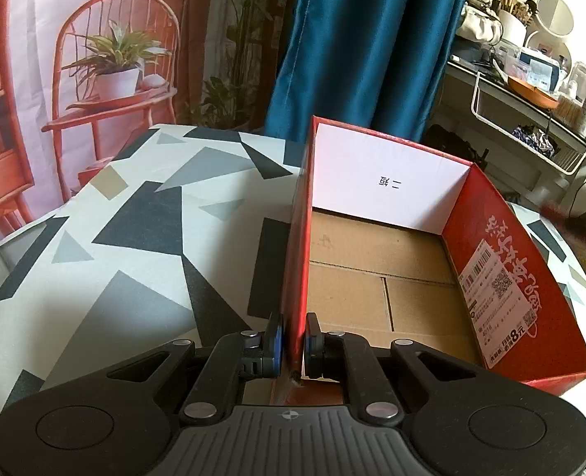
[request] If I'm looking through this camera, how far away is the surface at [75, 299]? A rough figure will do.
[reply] 226 mm.
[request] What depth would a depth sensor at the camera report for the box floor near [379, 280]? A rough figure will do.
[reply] 325 mm.
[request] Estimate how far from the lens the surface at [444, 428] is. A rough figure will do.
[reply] 49 mm.
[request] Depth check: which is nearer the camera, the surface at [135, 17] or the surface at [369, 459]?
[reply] The surface at [369, 459].
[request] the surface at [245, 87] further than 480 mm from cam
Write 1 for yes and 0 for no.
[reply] 1
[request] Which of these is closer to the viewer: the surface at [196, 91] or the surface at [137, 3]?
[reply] The surface at [137, 3].
